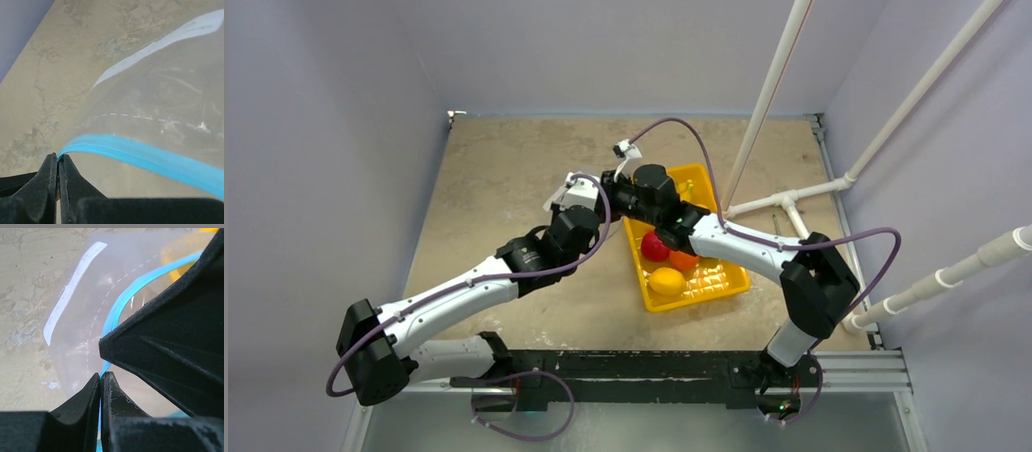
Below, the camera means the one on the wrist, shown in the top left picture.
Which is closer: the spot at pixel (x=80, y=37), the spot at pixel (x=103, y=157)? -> The spot at pixel (x=103, y=157).
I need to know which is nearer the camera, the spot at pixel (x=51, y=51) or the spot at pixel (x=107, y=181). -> The spot at pixel (x=107, y=181).
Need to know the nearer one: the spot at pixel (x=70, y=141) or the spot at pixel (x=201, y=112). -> The spot at pixel (x=201, y=112).
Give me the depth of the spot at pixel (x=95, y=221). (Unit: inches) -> ~1.3 inches.
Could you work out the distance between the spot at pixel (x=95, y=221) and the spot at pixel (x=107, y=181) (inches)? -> ~13.5 inches.
